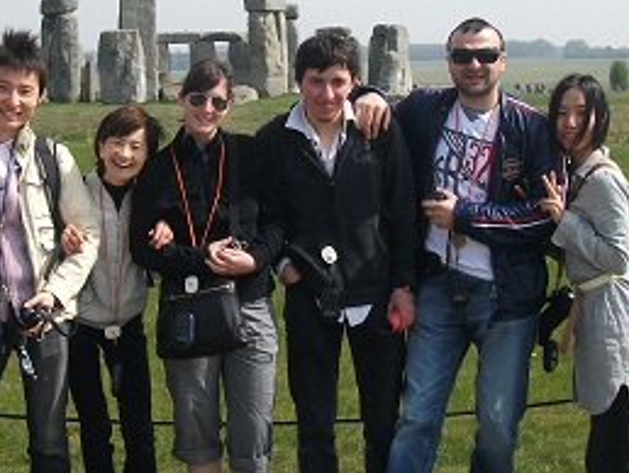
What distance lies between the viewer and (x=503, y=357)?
20.2 feet

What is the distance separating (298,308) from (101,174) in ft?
3.71

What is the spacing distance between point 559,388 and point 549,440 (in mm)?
1668

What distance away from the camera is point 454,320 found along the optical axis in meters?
6.23

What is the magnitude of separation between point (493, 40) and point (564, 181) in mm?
703

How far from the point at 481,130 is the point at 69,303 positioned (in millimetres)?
1999

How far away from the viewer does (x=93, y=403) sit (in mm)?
6377

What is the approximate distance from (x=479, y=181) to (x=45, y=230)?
1951 millimetres

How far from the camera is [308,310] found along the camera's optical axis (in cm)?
619

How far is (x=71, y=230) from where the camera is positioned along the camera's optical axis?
20.0 ft

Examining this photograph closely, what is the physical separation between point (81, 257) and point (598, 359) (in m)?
2.28

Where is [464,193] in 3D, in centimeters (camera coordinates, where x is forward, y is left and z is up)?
(625, -67, 19)

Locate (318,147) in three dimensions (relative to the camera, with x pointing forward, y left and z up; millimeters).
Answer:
(6206, -16, 400)

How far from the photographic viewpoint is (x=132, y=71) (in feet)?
109

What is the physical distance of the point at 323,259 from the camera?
6.12 metres

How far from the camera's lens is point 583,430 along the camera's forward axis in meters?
8.46

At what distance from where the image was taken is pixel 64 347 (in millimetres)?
6144

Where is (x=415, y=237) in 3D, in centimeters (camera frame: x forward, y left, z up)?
(625, -45, 0)
